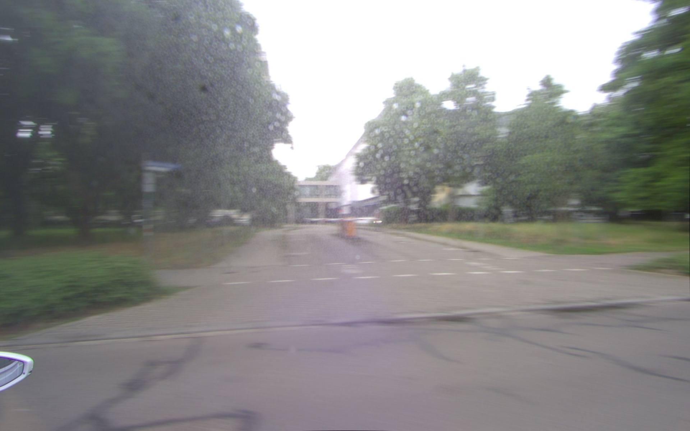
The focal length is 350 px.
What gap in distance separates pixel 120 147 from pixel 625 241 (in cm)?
2191

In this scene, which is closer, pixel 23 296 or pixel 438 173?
pixel 23 296

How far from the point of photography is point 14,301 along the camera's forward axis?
502 cm

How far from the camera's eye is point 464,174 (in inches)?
988

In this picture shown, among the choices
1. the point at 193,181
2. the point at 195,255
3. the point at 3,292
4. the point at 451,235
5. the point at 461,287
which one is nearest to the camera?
the point at 3,292

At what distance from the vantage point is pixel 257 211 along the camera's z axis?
41995mm

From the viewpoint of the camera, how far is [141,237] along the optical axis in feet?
50.8

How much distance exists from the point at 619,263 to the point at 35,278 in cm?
1453

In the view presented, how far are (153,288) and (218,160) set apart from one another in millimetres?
15576

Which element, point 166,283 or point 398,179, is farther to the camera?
point 398,179

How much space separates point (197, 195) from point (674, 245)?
32169mm

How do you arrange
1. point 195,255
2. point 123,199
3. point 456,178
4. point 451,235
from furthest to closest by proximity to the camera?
point 123,199 > point 456,178 > point 451,235 > point 195,255

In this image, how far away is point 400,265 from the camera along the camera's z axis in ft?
34.3

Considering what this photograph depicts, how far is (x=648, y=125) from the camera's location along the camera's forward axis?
1994 centimetres

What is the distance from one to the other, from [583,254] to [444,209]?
2631 centimetres

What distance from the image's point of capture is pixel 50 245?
14274 millimetres

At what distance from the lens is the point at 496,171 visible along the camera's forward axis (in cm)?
2558

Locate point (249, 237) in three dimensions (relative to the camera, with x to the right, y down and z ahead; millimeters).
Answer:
(-5818, 893, 21307)

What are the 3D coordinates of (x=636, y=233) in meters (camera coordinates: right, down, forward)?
(14.51, 0.54, 17.58)

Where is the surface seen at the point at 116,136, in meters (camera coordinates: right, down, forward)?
(-8.22, -2.96, 12.70)

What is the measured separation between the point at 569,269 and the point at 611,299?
3.45 m

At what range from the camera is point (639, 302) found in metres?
6.45

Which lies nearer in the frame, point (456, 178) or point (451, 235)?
point (451, 235)
